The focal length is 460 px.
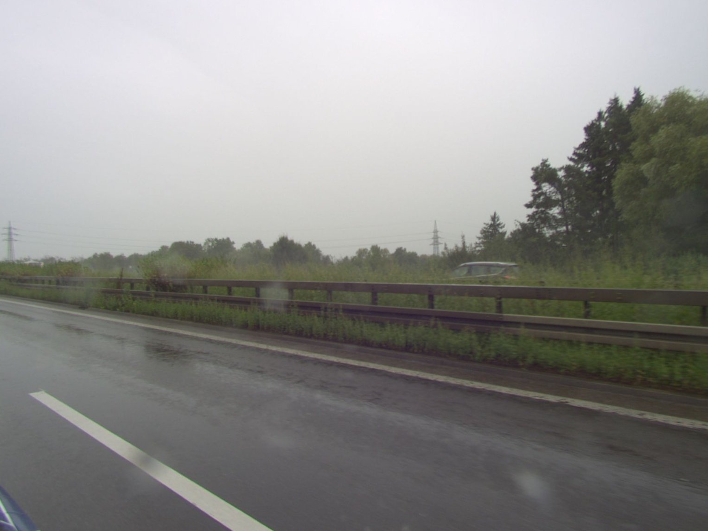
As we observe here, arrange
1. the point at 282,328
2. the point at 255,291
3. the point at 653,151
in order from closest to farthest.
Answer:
the point at 282,328
the point at 255,291
the point at 653,151

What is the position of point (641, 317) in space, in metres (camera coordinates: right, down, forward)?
(3.94, 0.69, 6.30)

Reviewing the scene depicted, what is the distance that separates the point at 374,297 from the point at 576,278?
12.8ft

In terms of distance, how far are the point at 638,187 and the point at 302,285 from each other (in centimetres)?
3115

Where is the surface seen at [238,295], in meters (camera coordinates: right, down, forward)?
(-3.34, 0.84, 13.41)

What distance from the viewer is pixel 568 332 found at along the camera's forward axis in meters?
6.21

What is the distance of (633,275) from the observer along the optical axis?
302 inches

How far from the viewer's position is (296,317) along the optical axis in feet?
32.3

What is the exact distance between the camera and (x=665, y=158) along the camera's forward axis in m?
30.5

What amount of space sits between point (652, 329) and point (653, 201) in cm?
3094

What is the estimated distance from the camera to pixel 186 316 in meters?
13.3

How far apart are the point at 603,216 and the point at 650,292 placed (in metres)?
49.3

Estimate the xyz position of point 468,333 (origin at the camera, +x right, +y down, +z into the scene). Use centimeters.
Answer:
(182, 105, 735)

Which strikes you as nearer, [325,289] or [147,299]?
[325,289]

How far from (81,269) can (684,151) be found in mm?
34743

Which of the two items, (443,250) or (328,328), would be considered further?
(443,250)

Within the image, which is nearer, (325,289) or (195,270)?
(325,289)

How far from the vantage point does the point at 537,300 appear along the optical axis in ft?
25.1

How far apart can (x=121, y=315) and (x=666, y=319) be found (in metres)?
15.3

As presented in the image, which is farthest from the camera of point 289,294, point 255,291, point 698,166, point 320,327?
point 698,166

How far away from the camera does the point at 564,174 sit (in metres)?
43.4

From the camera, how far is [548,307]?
23.6ft

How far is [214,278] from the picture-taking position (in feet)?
47.0
